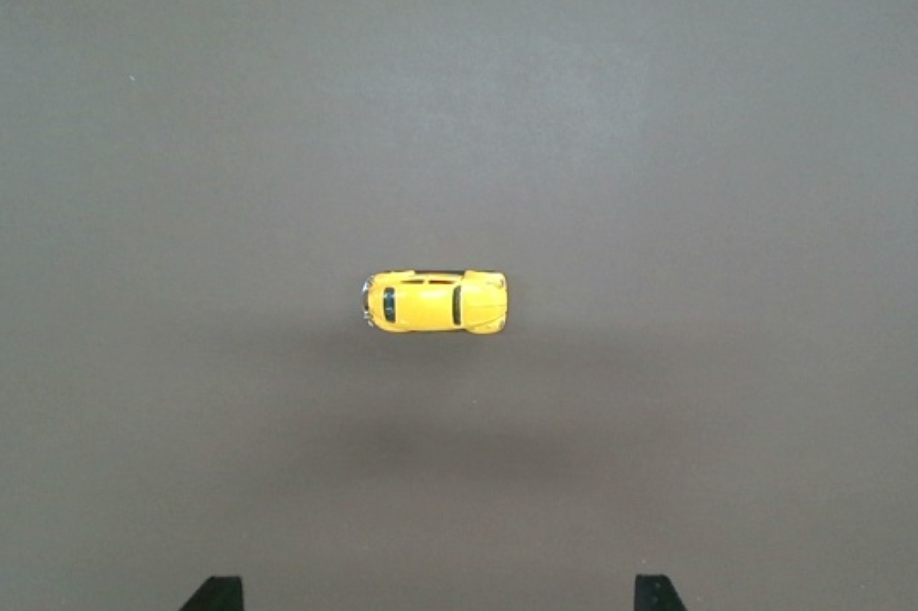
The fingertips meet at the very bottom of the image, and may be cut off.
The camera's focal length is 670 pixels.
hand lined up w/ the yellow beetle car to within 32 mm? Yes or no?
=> no
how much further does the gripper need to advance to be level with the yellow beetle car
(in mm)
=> 327
